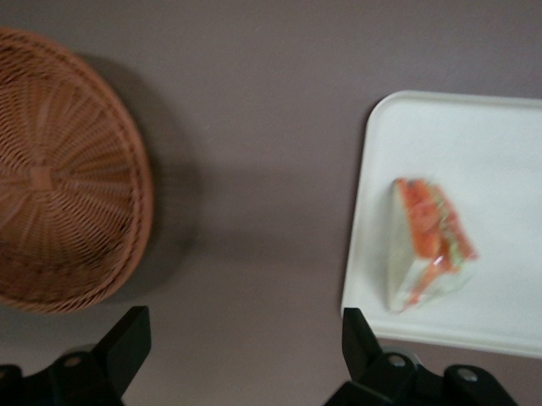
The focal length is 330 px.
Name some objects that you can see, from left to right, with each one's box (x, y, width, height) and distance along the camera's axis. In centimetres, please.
brown wicker basket: [0, 28, 153, 285], 37.2 cm
white tray: [341, 91, 201, 266], 32.6 cm
wrapped sandwich: [388, 178, 90, 133], 26.6 cm

